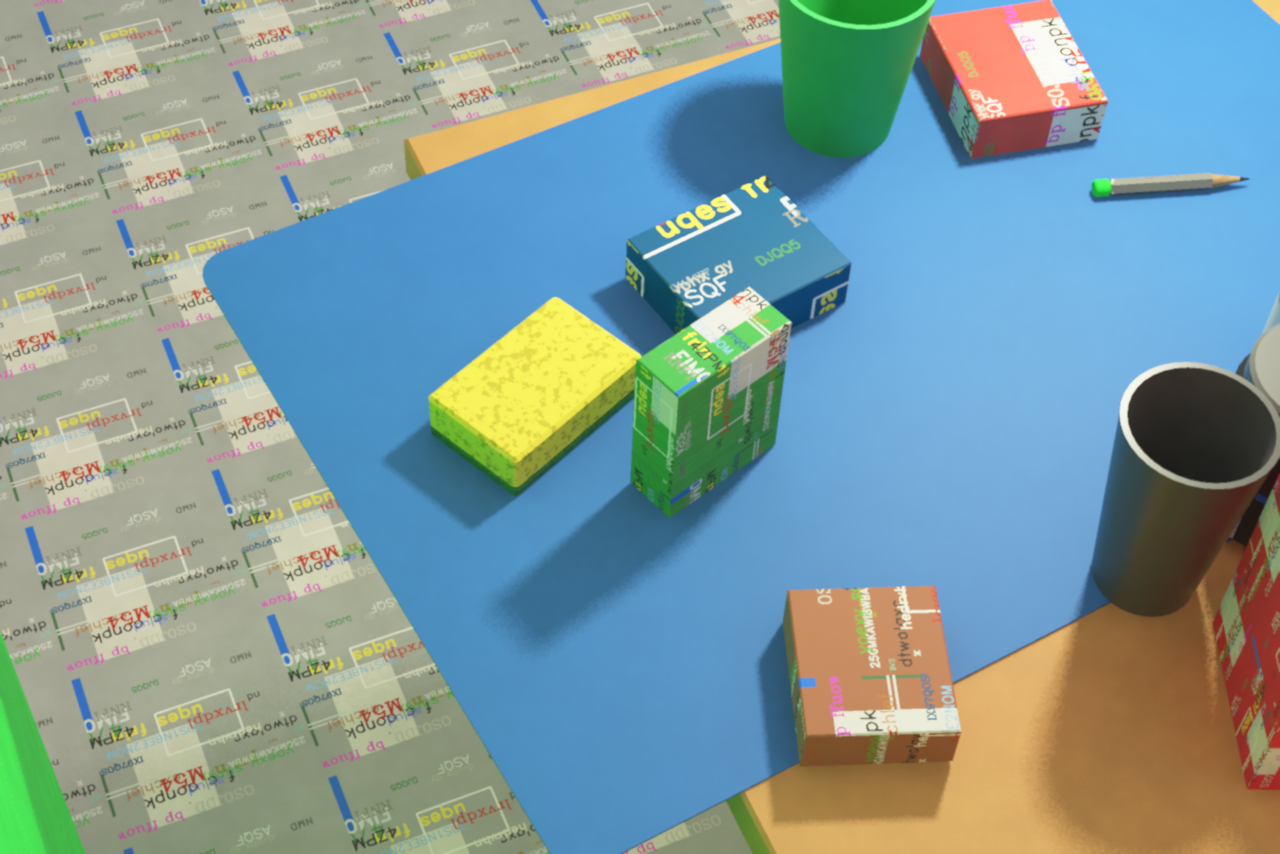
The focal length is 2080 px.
Measured from the camera, is pixel (1029, 432) farther than pixel (179, 56)?
Options: Yes | No
No
the depth at the pencil near (1161, 184)?
Options: 114 centimeters | 61 centimeters
114 centimeters
Depth-wise, how much farther is pixel (764, 4) than the sponge near (534, 395)?
Options: 90 centimeters | 128 centimeters
128 centimeters
Which of the two, the box near (870, 676) or pixel (678, 34), is further from the camera?
Options: the box near (870, 676) | pixel (678, 34)
pixel (678, 34)
What distance is pixel (838, 131) from the camera at?
Options: 206 centimeters | 113 centimeters | 63 centimeters
113 centimeters
Report the point-to-point distance between the pencil near (1161, 184) and the box near (870, 676).
Options: 23 centimeters | 63 centimeters | 38 centimeters | 103 centimeters
38 centimeters
